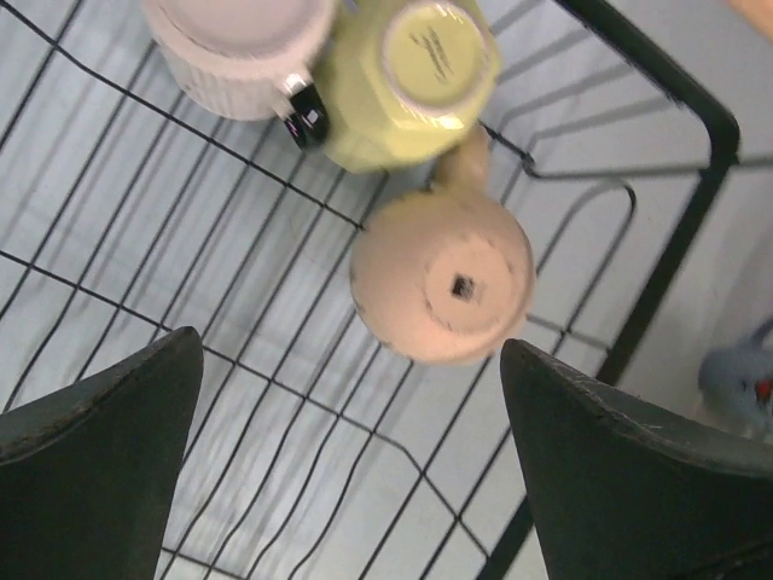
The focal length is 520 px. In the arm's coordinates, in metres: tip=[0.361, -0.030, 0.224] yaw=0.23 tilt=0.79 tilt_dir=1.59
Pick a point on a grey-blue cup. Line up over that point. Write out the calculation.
Grey-blue cup: pixel (751, 373)
Spot straight below the gripper: (287, 285)
Offset right in the image ≈ 0.335 m
Offset up in the image ≈ -0.068 m
Image right, in the arm's axes = (cos(yaw), sin(yaw)) = (cos(0.23), sin(0.23)) = (0.974, 0.228)
Image up, in the arm's axes = (-sin(yaw), cos(yaw)) = (-0.228, 0.974)
Move = offset right * image right + offset up * image up = 0.335 * (0.974, 0.228) + (-0.068) * (-0.228, 0.974) = (0.342, 0.010) m
New position = tip + move = (0.361, -0.030) + (0.342, 0.010) = (0.703, -0.020) m
Distance to move = sqrt(0.342^2 + 0.010^2) = 0.342 m
Lined up before moving (within 0.02 m)? 0.342 >= 0.02, so no
